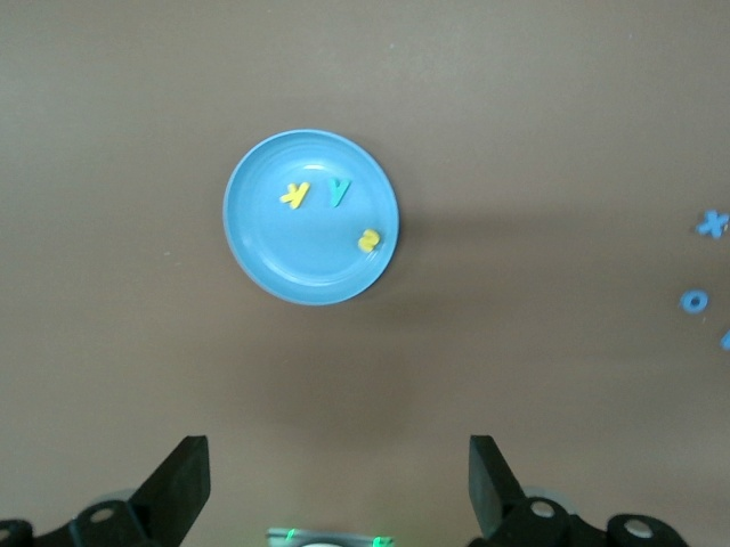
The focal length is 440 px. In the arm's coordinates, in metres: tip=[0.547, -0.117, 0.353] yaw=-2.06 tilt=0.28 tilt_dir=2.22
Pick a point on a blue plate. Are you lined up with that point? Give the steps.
Blue plate: at (317, 250)
Going straight down, the gripper lands at: (396, 228)
Error right in the image ~ -0.093 m
Error up in the image ~ -0.029 m
Image right, in the arm's axes = (cos(yaw), sin(yaw)) = (cos(-2.06), sin(-2.06)) = (-0.470, -0.883)
Image up, in the arm's axes = (-sin(yaw), cos(yaw)) = (0.883, -0.470)
Move = error right * image right + error up * image up = -0.093 * (-0.470, -0.883) + (-0.029) * (0.883, -0.470) = (0.018, 0.096) m
Goal = tip + move = (0.547, -0.117) + (0.018, 0.096) = (0.565, -0.021) m
Length of the move = sqrt(0.018**2 + 0.096**2) = 0.098 m
Lined up (within 0.02 m)? 0.098 >= 0.02, so no
